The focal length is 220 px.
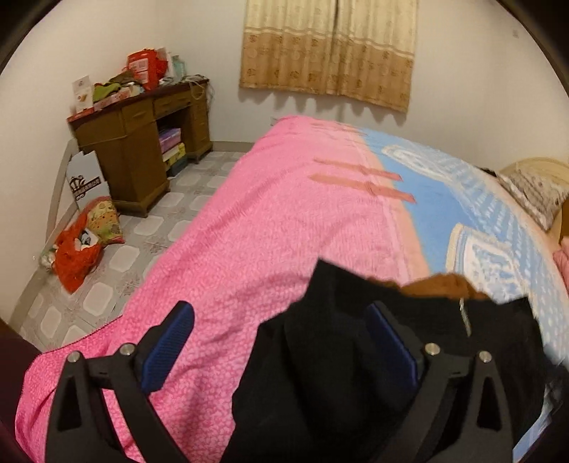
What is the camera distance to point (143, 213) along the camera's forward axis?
1.144 metres

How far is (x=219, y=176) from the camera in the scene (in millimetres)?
1526

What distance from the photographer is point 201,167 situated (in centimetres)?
162.3

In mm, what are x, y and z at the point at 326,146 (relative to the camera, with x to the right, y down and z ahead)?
(141, -279, 580)

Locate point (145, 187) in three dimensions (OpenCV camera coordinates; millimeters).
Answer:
(-807, -334, 1119)

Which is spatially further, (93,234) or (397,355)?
(93,234)

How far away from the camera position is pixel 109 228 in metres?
0.956

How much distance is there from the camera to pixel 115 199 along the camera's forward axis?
1.105 metres

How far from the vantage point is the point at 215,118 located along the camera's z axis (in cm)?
166.8

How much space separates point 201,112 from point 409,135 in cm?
174.7

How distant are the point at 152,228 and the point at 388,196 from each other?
117.9 centimetres

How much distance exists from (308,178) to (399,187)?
0.221m

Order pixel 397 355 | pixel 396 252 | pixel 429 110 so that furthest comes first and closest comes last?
pixel 429 110
pixel 396 252
pixel 397 355

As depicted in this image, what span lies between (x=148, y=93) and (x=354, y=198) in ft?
4.098

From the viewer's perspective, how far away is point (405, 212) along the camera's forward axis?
0.361 meters

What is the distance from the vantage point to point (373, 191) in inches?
15.87

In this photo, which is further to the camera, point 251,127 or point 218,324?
point 251,127

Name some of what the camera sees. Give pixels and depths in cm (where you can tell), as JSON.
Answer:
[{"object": "black garment", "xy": [320, 384]}, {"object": "red bag", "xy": [76, 256]}, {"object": "curtain", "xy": [327, 53]}, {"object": "brown inner collar", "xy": [441, 285]}, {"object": "pillow", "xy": [533, 192]}, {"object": "pink blanket", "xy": [267, 232], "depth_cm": 29.4}]
